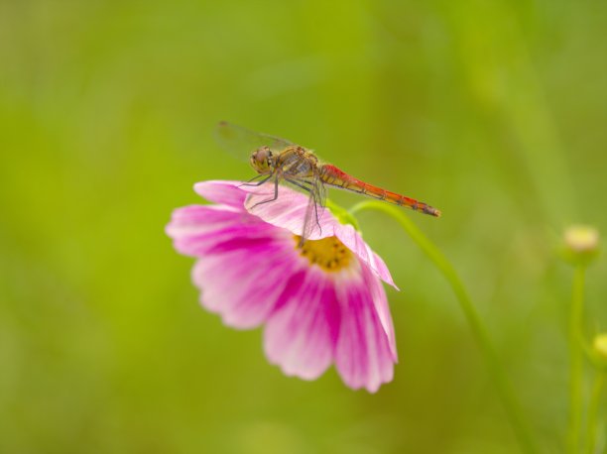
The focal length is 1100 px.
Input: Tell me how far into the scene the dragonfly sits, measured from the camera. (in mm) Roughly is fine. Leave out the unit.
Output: 229
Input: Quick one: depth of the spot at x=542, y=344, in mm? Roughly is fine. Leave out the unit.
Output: 311
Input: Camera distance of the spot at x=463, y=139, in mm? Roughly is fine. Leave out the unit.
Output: 323
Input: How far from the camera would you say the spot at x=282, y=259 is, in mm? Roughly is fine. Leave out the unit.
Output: 244
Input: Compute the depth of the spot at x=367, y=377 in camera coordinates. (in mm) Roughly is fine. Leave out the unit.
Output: 223
